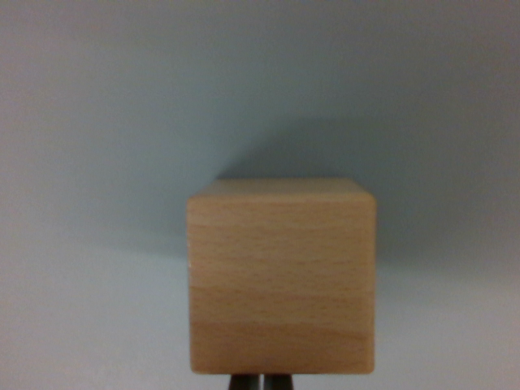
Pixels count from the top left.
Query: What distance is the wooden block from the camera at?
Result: 10.8cm
